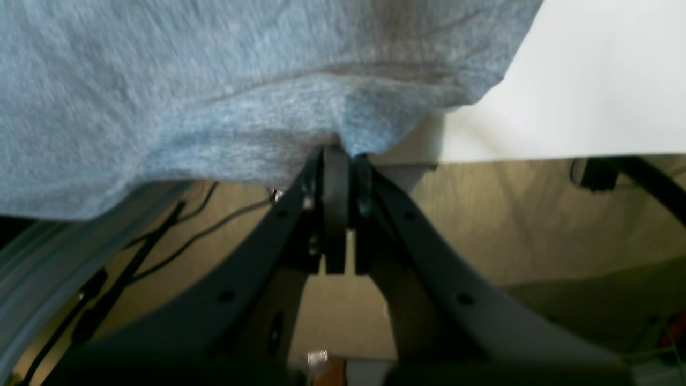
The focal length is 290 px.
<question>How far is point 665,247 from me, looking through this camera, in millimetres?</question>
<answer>1018</answer>
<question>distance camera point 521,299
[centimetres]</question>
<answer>119.8</answer>
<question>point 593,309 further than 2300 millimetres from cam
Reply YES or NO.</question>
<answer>NO</answer>
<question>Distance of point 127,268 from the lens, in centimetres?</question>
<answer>39.8</answer>
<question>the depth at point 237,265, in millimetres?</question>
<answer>65</answer>
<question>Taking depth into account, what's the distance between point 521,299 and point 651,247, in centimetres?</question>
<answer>46.9</answer>
